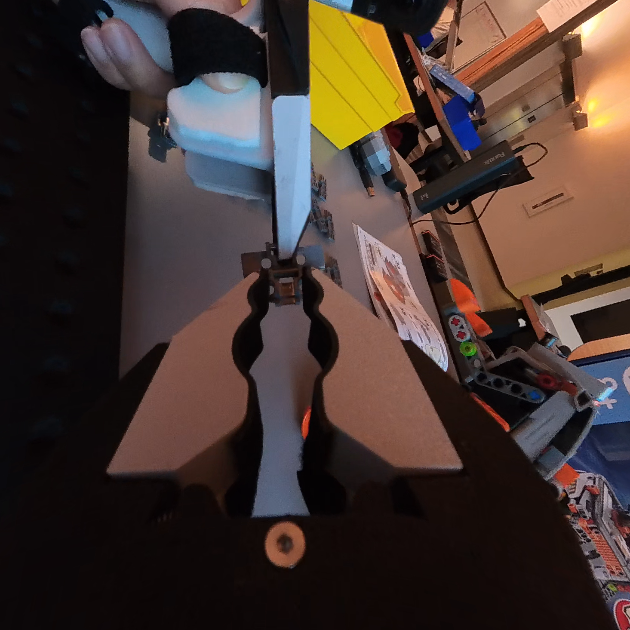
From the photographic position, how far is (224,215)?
0.240m

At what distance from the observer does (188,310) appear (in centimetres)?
19.0

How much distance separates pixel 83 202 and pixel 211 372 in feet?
0.370

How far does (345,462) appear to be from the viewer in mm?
71

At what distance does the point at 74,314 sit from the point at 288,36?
0.432 feet

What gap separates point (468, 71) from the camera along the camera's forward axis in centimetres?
310.6

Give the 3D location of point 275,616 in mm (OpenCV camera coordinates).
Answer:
(-5, 38, 44)

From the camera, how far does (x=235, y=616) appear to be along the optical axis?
4.4 centimetres

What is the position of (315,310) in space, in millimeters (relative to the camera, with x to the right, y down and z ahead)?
(0, -2, 109)

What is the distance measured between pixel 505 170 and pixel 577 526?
0.550m

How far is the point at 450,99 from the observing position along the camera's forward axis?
2.297 metres

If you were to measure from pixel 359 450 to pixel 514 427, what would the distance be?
154 mm

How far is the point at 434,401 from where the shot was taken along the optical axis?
0.080 m

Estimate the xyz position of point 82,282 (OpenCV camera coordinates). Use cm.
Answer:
(-9.2, -1.3, 13.0)

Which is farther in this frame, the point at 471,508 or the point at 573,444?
the point at 573,444

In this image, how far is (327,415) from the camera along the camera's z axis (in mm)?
75

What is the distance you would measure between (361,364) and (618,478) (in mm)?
409

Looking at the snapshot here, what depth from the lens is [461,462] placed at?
0.068 meters

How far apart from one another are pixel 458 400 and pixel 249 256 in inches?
4.31
